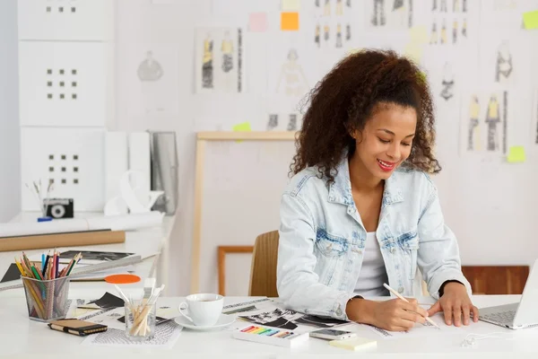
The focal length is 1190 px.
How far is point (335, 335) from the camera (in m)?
2.46
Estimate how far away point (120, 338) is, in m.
2.44
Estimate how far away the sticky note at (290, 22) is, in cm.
418.2
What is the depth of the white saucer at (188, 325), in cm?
251.3
